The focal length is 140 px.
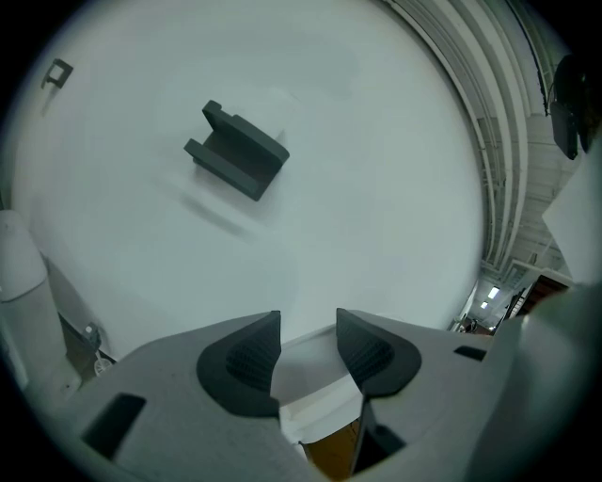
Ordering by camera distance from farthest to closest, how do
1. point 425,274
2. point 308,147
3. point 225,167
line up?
1. point 425,274
2. point 308,147
3. point 225,167

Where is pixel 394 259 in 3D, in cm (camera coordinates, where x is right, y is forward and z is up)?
(33.7, 49.0, -6.7)

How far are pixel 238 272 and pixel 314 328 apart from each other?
1.045ft

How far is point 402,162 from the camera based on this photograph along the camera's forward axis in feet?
1.299

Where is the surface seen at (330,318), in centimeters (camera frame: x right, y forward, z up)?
(8.4, 45.4, -26.7)

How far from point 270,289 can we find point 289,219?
185 millimetres

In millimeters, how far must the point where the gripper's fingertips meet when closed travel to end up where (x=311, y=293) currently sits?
304

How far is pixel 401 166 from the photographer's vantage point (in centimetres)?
39.8

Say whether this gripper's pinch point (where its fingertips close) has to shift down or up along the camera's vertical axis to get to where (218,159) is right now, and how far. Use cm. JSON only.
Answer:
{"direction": "up", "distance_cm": 18.3}

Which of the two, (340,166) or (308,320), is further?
(308,320)

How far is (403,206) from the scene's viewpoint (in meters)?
0.441

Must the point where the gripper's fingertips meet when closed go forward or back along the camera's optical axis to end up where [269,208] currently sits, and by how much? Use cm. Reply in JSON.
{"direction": "forward", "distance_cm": 19.3}

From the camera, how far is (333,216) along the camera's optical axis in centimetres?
36.0

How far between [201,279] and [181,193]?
0.198 meters

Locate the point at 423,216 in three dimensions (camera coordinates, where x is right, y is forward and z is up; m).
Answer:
(0.502, 0.503, 0.107)

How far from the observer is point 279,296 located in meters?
0.365

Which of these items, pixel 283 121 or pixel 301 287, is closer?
pixel 283 121

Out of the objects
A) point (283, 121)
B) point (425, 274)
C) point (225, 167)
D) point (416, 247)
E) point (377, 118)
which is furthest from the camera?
point (425, 274)

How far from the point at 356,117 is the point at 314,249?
0.394 meters

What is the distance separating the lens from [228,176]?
0.198 metres

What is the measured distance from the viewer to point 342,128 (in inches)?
12.05

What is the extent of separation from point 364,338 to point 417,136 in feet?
2.310

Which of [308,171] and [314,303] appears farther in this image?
[314,303]

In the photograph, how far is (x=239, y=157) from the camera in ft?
0.763

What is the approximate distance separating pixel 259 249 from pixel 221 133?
0.259 m

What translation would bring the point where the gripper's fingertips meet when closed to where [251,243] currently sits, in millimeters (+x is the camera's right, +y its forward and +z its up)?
(-132, 199, 50)

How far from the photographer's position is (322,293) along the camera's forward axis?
41.0 cm
